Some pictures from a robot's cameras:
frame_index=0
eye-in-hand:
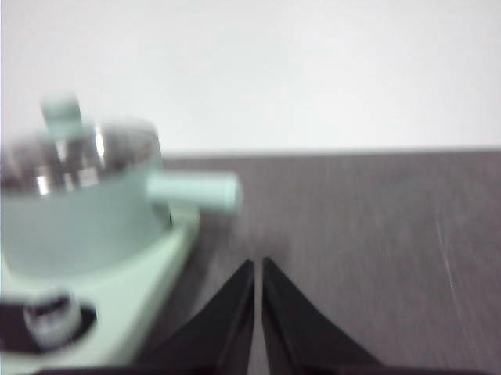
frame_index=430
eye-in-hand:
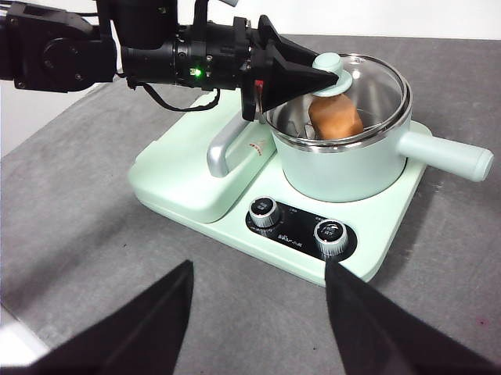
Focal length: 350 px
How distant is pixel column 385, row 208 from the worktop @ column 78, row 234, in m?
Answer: 0.453
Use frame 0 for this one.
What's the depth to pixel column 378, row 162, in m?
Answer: 0.657
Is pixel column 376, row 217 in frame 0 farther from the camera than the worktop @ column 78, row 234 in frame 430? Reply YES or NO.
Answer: NO
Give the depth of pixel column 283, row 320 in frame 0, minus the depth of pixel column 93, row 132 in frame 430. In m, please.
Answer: -0.672
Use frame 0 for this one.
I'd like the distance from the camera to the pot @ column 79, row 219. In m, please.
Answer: 0.280
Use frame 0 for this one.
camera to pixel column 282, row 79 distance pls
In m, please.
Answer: 0.685
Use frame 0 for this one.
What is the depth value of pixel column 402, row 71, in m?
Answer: 0.655
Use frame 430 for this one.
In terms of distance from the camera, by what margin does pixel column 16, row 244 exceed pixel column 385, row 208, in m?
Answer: 0.192
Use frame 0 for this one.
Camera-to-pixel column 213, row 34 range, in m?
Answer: 0.665
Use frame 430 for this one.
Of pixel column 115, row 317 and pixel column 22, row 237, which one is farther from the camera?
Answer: pixel column 22, row 237
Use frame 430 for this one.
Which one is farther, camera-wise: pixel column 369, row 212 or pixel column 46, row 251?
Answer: pixel column 46, row 251
